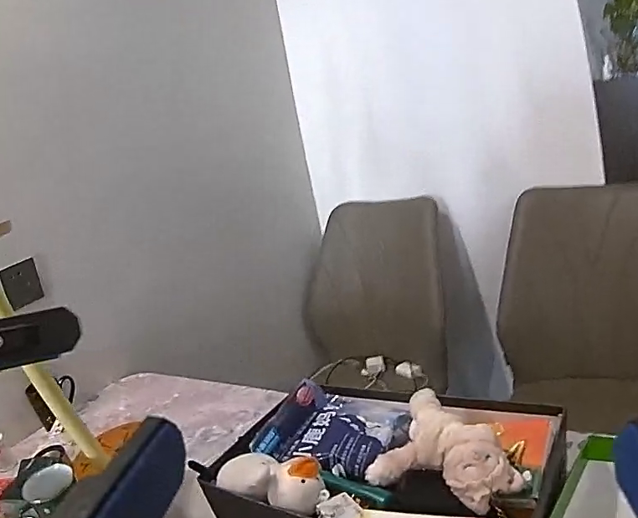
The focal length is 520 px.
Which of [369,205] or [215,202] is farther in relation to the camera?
[369,205]

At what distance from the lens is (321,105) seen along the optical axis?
1525 mm

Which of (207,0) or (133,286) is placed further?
(207,0)

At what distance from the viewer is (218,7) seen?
1.314 metres

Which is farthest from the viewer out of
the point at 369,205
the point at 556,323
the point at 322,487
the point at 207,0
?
the point at 369,205

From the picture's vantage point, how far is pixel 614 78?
1.012m

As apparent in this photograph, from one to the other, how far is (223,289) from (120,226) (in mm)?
348

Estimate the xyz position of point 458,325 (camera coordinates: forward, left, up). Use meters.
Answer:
(1.489, -0.414, -0.198)

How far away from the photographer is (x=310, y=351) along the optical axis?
162.4 centimetres

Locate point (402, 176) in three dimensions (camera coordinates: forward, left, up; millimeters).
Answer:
(1446, -235, 235)

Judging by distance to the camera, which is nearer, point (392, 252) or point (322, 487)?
point (322, 487)

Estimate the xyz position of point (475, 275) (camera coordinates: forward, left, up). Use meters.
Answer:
(1.401, -0.437, -0.046)

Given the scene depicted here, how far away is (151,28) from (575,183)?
3.695 feet

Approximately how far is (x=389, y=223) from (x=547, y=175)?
0.454 meters

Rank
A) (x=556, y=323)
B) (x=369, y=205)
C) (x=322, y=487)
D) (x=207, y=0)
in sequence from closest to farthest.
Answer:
(x=322, y=487)
(x=556, y=323)
(x=207, y=0)
(x=369, y=205)

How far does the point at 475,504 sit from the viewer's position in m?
0.361

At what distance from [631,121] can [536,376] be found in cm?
68.0

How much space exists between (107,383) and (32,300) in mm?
256

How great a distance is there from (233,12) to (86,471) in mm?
1223

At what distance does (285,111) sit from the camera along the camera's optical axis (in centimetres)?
153.9

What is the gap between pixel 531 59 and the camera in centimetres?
111.8

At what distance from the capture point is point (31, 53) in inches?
35.71

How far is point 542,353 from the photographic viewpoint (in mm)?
1161
